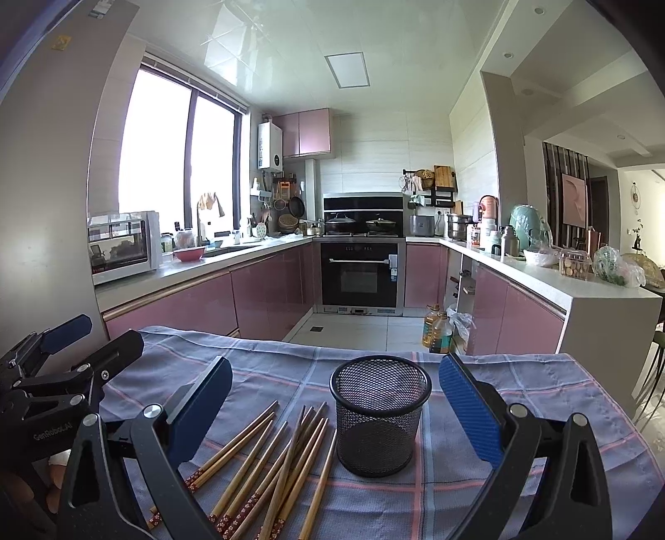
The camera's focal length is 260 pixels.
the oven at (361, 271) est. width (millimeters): 816
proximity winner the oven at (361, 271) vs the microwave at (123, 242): microwave
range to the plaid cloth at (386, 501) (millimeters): 163
